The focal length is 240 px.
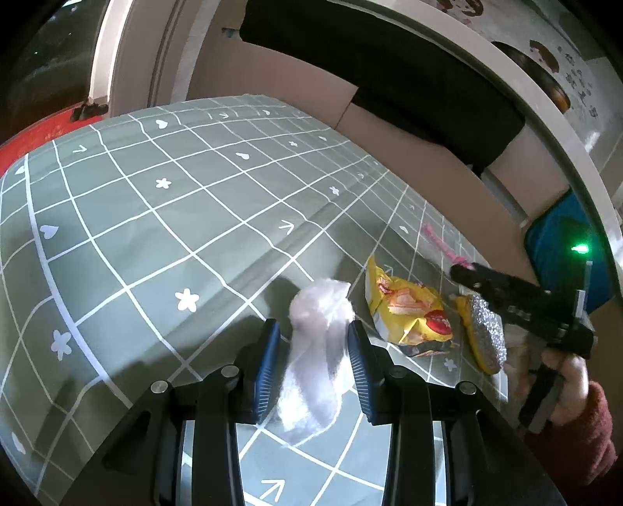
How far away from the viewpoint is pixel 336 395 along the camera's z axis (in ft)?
0.348

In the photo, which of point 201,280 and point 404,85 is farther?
point 404,85

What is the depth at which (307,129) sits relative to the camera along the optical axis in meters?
0.370

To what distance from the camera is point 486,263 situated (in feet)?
1.355

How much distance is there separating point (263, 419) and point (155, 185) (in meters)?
0.173

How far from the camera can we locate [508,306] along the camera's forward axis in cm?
14.8

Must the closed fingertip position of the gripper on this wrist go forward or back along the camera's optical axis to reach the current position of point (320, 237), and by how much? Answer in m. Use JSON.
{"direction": "forward", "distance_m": 0.069}

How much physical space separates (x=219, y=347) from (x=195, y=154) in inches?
7.08

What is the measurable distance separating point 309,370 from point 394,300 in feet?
0.291

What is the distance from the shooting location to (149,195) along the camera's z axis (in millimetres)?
141

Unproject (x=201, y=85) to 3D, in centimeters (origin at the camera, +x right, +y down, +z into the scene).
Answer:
(-32.5, -52.2, 50.7)

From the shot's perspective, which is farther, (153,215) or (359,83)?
(359,83)

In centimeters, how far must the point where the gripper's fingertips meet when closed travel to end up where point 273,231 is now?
8.1

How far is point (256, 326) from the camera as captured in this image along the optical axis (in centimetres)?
12.5

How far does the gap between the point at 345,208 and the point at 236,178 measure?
0.377 feet

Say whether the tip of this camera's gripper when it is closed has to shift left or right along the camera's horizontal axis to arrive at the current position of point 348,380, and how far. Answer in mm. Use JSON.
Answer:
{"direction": "right", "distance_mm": 20}

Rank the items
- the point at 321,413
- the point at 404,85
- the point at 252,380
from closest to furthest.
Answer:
1. the point at 252,380
2. the point at 321,413
3. the point at 404,85

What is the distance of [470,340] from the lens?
0.207 m

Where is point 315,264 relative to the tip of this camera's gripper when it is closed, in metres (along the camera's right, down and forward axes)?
(0.003, -0.033, 0.047)

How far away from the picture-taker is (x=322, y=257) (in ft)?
0.611

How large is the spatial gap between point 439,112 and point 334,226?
329mm

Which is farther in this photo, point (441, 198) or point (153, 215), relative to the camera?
point (441, 198)

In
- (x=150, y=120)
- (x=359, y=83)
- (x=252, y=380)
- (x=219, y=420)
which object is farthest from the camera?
(x=359, y=83)

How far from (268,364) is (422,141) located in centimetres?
45.6

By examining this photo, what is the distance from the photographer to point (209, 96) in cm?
51.8

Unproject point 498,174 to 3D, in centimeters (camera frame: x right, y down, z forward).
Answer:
(35.7, -16.9, 33.2)

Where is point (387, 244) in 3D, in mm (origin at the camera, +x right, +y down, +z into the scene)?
(81, -20, 247)
